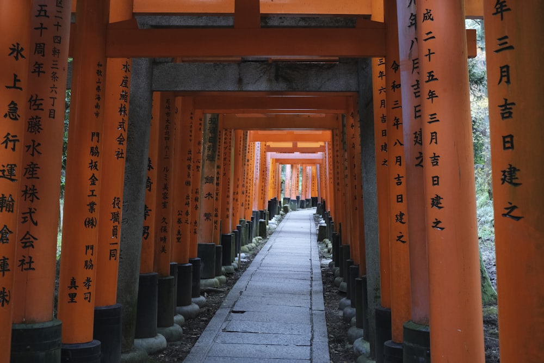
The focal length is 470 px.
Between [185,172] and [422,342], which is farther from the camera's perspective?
[185,172]

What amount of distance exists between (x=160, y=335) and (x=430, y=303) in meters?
3.98

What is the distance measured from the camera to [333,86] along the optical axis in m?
5.44

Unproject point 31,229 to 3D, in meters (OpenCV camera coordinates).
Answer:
(-1.58, 0.31, 3.10)

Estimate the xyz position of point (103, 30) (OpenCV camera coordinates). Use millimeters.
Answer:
(-1396, -1250, 3920)

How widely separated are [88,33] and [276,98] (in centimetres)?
355

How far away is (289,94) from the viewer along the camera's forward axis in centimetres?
575

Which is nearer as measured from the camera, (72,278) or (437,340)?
(437,340)

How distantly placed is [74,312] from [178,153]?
3.81 m

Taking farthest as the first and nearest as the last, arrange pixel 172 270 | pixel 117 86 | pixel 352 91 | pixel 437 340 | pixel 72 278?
pixel 172 270, pixel 352 91, pixel 117 86, pixel 72 278, pixel 437 340

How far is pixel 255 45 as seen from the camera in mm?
3969

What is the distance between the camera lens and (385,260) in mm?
3977

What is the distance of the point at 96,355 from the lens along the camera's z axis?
11.6ft

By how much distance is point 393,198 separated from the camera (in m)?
3.53

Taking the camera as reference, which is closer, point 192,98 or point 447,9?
point 447,9

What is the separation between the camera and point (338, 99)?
6844 millimetres

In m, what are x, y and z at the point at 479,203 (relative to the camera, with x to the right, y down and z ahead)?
(6.29, 0.66, 14.38)

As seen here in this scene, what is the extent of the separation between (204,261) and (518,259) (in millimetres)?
7771

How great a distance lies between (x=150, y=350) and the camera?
530cm

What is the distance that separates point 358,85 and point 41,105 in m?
3.41

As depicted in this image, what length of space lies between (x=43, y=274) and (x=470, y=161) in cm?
271

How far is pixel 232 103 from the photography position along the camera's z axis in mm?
7289

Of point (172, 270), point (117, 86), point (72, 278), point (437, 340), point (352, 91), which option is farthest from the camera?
point (172, 270)
